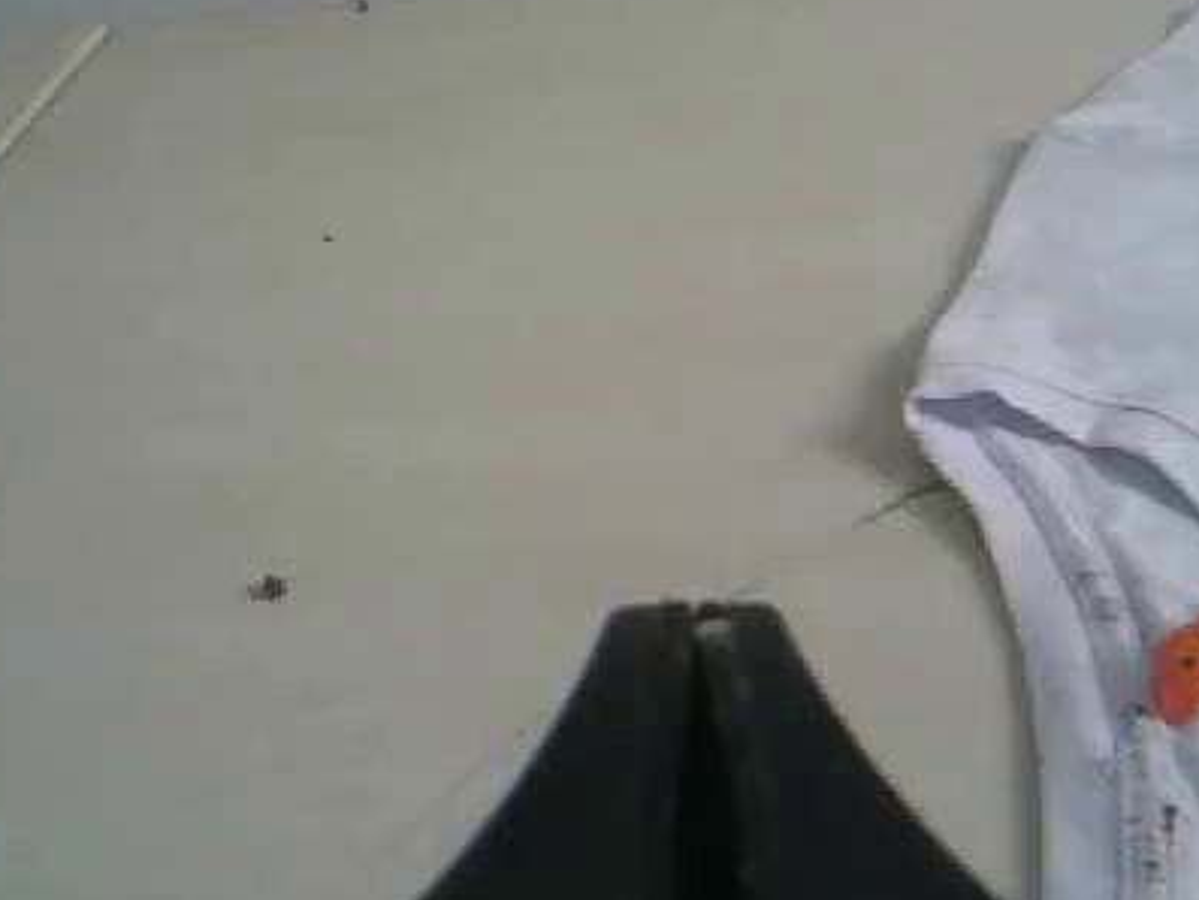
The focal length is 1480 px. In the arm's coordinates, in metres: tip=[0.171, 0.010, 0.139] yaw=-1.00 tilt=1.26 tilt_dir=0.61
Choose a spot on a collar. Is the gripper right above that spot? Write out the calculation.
Collar: at (1016, 448)
Spot straight below the gripper: below the picture
Gap right in the picture: about 0.069 m
Gap up in the picture: about 0.213 m
Picture right, in the arm's axes = (cos(yaw), sin(yaw)) = (cos(-1.00), sin(-1.00)) = (0.540, -0.841)
Picture up, in the arm's axes = (-sin(yaw), cos(yaw)) = (0.841, 0.540)
Move = gap right * picture right + gap up * picture up = 0.069 * (0.540, -0.841) + 0.213 * (0.841, 0.540) = (0.216, 0.057) m
New position = tip + move = (0.171, 0.010) + (0.216, 0.057) = (0.387, 0.067) m
Distance to move = sqrt(0.216^2 + 0.057^2) = 0.223 m
Lined up (within 0.02 m)? 0.223 >= 0.02, so no
